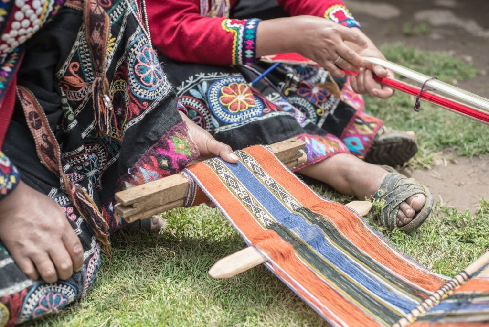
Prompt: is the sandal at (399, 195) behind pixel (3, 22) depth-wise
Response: yes

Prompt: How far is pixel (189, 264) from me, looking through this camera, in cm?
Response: 129.3

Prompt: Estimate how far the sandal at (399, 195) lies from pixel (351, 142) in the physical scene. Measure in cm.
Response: 28.9

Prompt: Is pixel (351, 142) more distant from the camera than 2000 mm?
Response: no

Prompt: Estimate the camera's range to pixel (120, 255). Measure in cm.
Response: 131.9

